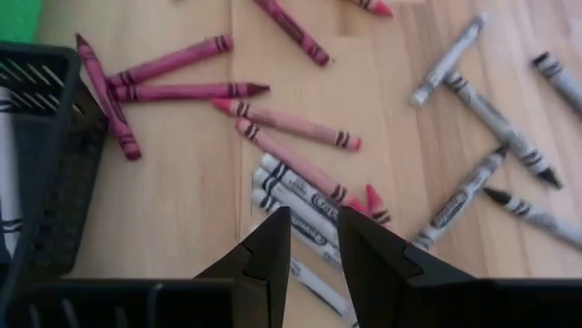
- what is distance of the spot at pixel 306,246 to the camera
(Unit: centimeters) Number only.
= 16.0
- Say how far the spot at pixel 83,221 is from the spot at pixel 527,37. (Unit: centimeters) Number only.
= 29.7
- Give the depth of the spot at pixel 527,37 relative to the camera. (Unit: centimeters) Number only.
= 19.7
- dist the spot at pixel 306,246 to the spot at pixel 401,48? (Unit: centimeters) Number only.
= 14.0
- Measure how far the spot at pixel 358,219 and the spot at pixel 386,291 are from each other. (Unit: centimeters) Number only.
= 2.8
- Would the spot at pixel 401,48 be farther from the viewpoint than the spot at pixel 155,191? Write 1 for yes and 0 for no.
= 1
